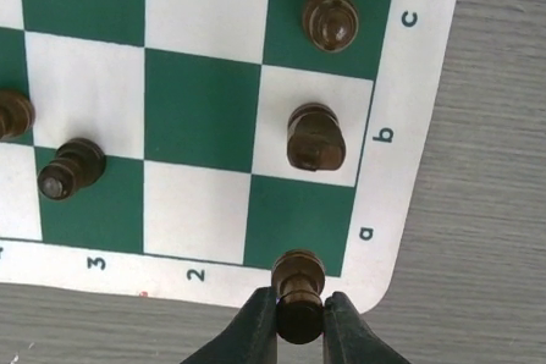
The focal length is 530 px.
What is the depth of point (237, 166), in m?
0.18
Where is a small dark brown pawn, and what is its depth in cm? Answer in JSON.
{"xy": [76, 167], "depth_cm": 16.3}
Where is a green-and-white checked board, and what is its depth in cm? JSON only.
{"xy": [141, 31], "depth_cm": 16.3}
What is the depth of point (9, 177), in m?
0.18
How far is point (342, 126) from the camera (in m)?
0.18
